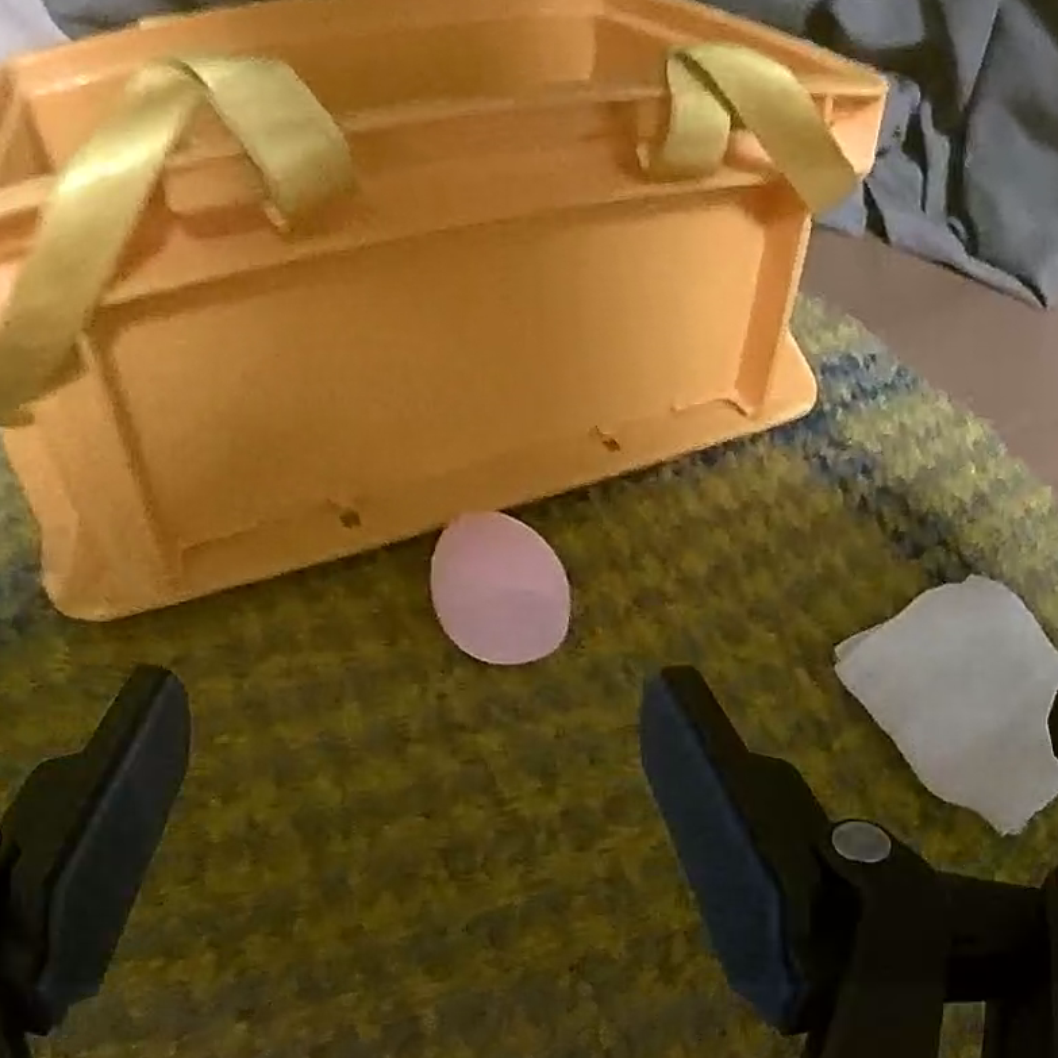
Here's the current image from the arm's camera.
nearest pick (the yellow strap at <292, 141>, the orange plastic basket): yellow strap
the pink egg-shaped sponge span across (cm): 4
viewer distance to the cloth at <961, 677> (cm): 20
